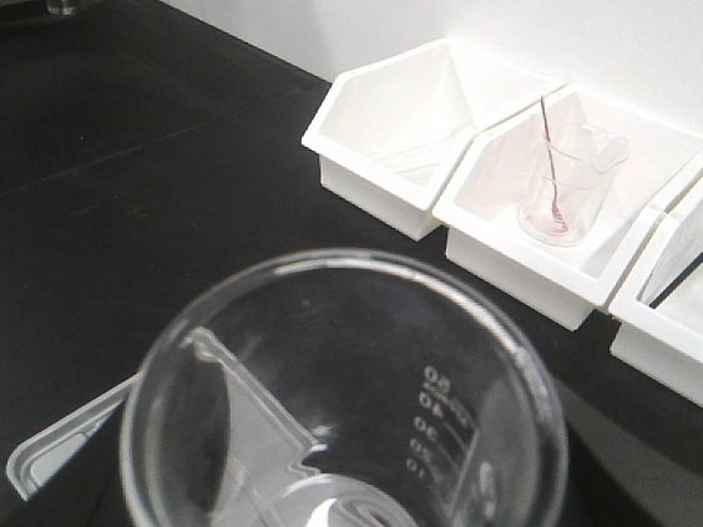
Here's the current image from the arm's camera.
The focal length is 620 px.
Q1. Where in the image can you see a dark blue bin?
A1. I don't see the dark blue bin anywhere in the frame.

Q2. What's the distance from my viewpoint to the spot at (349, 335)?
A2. roughly 11.2 cm

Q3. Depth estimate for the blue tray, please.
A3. No blue tray in view, so I can't say.

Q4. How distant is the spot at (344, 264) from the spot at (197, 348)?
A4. roughly 2.8 cm

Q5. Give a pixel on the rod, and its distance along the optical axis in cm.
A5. (552, 167), 60.9 cm

